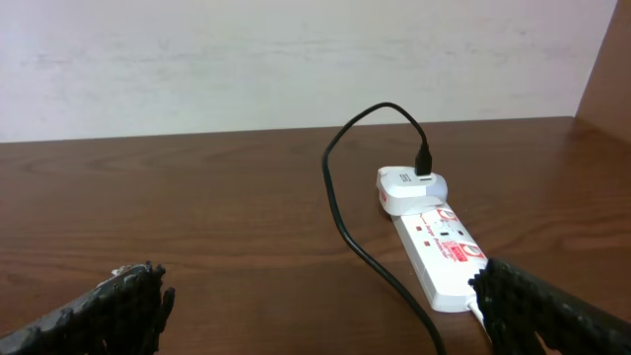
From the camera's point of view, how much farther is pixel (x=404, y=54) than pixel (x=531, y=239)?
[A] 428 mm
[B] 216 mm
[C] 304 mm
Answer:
[B]
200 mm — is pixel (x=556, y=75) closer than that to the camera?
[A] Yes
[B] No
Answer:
[B]
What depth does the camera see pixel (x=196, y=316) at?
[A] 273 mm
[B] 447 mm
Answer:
[A]
